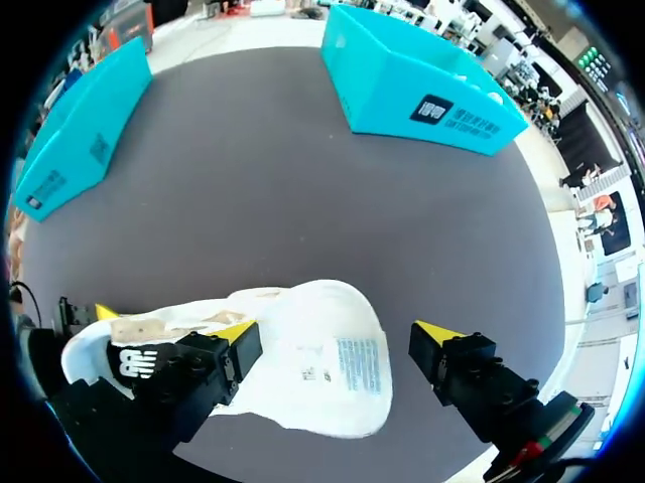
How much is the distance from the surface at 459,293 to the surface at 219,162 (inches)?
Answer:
14.0
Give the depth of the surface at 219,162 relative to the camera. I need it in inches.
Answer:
8.6
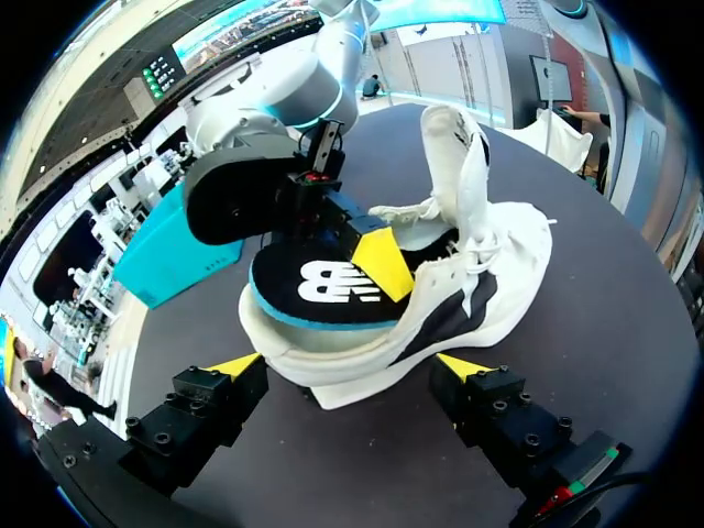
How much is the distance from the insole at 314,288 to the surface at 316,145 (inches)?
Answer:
3.7
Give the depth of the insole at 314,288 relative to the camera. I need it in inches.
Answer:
4.7
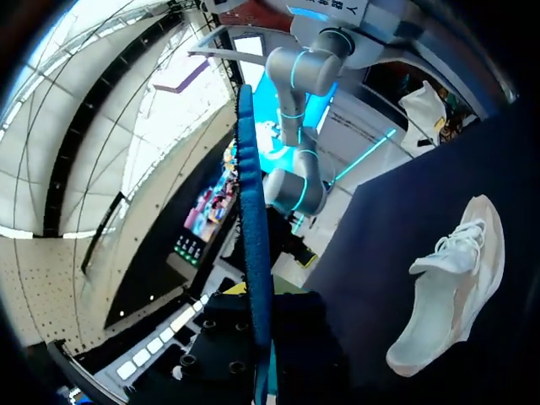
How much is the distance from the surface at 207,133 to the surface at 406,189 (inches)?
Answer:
233.6
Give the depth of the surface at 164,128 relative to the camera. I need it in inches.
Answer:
164.4
